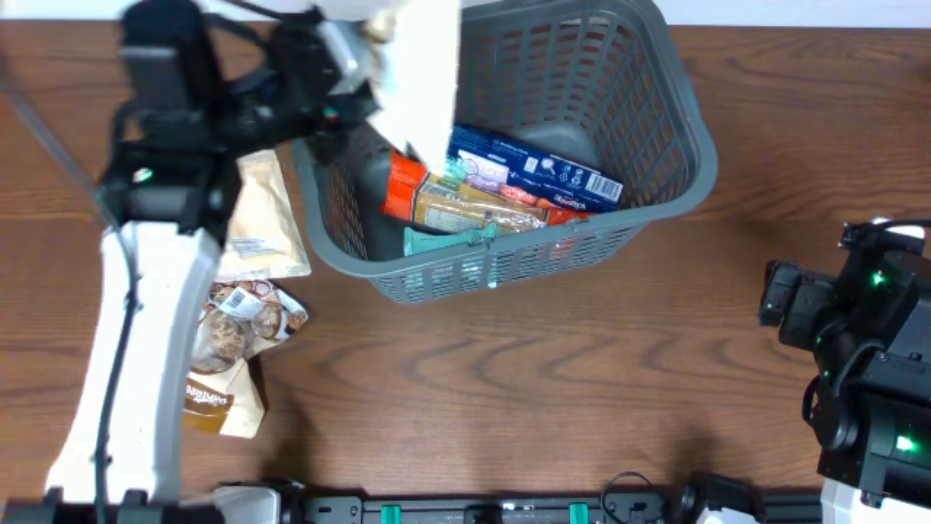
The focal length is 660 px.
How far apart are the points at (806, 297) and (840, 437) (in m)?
0.18
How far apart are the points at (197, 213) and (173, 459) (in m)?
0.16
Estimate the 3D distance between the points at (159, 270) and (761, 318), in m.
0.53
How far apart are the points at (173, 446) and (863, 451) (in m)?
0.44
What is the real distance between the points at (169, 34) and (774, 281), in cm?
53.9
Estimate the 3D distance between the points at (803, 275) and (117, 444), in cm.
55.1
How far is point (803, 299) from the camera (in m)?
0.59
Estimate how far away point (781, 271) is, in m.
0.61
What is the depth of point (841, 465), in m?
0.44
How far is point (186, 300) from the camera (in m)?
0.44
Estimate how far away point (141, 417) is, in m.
0.40
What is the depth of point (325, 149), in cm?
54.9
